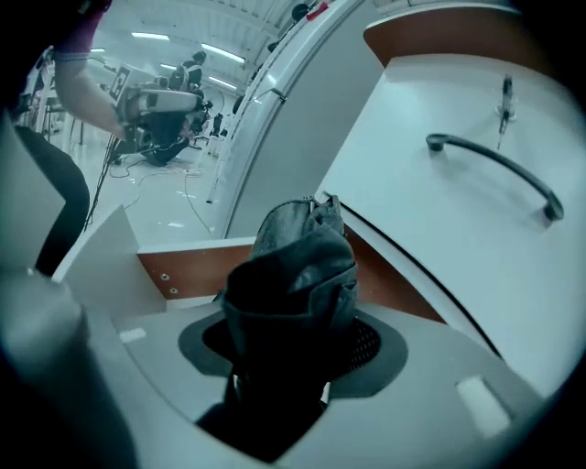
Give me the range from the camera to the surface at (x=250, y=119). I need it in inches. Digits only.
16.0
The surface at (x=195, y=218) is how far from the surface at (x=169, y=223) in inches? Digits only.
6.2
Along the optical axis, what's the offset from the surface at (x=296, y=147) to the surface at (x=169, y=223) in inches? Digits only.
6.2
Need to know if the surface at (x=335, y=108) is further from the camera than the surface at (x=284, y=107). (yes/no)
yes
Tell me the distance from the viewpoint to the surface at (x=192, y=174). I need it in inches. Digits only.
43.9
